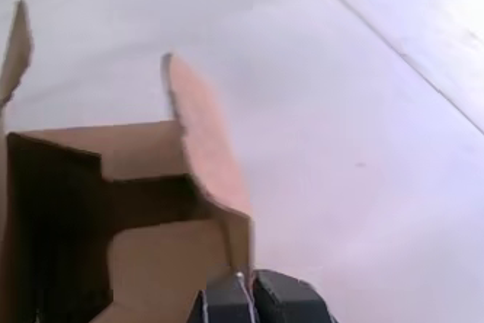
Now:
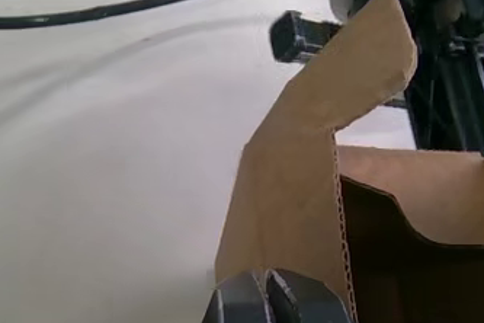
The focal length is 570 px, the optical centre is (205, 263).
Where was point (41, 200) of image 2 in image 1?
out of view
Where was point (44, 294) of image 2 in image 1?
out of view
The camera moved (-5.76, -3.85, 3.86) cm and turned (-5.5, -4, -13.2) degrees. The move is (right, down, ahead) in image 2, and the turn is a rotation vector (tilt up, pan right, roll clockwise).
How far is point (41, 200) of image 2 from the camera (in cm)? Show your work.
Same point in image 1: out of view, so can't triangulate
Estimated depth ≈ 20.7 cm
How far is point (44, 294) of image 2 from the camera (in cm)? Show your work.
Same point in image 1: out of view, so can't triangulate
Estimated depth ≈ 18.8 cm
